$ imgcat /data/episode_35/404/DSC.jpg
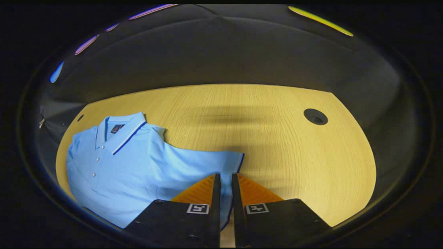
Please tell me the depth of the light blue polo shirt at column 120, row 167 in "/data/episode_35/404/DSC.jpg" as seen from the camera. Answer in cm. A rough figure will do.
18 cm.
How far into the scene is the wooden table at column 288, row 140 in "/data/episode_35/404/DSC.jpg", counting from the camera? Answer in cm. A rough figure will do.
21 cm.
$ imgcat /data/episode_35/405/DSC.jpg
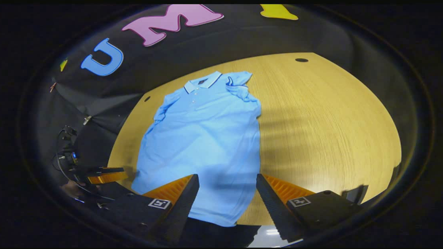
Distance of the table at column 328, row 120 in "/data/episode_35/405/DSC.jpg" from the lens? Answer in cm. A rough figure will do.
23 cm.
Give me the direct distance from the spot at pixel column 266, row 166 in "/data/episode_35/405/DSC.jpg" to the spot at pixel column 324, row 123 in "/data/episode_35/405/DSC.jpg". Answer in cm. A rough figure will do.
18 cm.
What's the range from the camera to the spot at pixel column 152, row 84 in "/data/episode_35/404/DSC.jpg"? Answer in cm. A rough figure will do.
38 cm.
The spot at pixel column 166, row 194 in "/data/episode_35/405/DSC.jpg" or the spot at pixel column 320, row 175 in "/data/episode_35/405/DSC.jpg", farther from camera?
The spot at pixel column 320, row 175 in "/data/episode_35/405/DSC.jpg".
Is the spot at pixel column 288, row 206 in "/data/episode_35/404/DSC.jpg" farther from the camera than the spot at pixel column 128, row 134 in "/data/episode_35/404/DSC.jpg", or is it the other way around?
The spot at pixel column 128, row 134 in "/data/episode_35/404/DSC.jpg".
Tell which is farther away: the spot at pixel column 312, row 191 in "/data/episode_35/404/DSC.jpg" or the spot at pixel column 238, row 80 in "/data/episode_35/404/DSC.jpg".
The spot at pixel column 238, row 80 in "/data/episode_35/404/DSC.jpg".
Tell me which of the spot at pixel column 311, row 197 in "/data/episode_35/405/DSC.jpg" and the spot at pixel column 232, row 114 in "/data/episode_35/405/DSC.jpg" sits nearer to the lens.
The spot at pixel column 311, row 197 in "/data/episode_35/405/DSC.jpg".
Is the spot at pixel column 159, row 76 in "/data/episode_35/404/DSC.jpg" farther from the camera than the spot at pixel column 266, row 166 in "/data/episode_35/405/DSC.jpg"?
Yes.
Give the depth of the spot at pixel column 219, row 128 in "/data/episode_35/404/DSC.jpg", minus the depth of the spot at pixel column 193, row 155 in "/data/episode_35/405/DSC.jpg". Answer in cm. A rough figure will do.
-6 cm.
